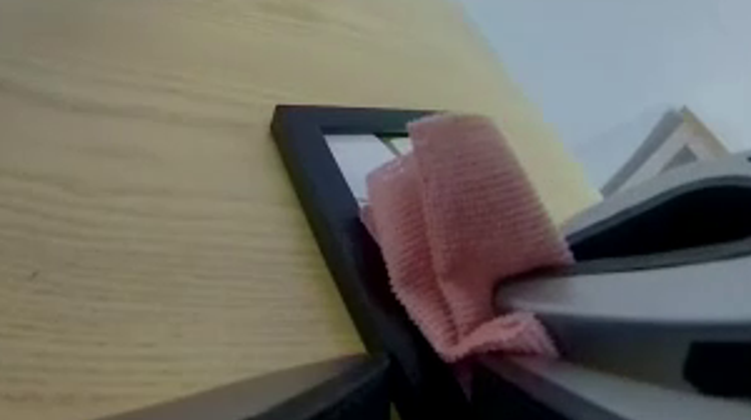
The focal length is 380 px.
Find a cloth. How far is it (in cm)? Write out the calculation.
Position in the image: (459, 231)
Edges: (394, 289), (541, 204)
Size in the image = √((541 − 394)² + (289 − 204)²) = 170 px
Physical size ≈ 5.2 cm
Depth = focal length × physical size ÷ size in the image = 380 × 5.2 ÷ 170 = 11.6 cm
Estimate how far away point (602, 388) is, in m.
0.071
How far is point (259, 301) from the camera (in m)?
0.108
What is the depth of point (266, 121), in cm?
16.4
